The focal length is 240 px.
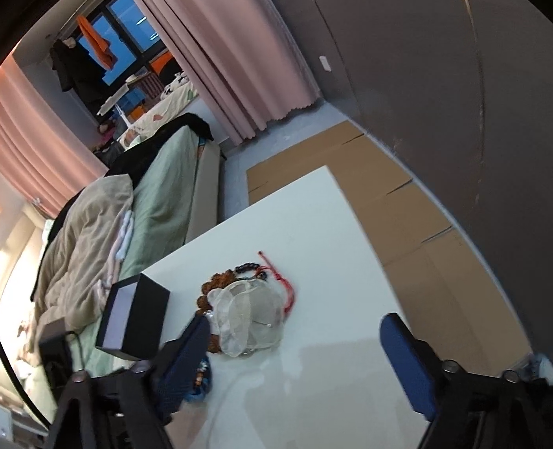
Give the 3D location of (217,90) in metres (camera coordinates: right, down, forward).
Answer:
(-0.388, -0.867, 1.351)

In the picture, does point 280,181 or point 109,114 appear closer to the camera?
point 280,181

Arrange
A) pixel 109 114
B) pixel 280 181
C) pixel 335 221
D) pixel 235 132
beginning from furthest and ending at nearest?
pixel 109 114 > pixel 235 132 > pixel 280 181 > pixel 335 221

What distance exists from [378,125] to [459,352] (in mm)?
890

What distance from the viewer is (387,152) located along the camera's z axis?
950 millimetres

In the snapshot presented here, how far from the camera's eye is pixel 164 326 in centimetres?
29.6

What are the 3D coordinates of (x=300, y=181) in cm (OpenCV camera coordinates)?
(3.3, -6.1, 33.4)

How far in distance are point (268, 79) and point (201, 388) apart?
5.433 ft

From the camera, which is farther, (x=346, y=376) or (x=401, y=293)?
(x=401, y=293)

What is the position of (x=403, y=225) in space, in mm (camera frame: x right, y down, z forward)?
(404, -4, 697)

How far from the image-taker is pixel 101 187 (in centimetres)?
69.4

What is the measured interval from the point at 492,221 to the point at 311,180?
47.1 centimetres

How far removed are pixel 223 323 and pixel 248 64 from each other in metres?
1.564

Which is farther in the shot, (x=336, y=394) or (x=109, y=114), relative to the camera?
(x=109, y=114)

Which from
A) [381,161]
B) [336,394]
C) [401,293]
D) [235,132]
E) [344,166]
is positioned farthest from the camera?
[235,132]

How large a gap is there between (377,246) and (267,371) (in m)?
0.608

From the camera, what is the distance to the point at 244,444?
148mm

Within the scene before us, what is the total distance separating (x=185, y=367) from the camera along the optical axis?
79 millimetres

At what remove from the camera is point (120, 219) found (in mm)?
643

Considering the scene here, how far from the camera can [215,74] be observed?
1285 millimetres

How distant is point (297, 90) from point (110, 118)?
204.5 centimetres

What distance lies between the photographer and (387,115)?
76.7cm

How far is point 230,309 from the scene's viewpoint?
0.676 ft
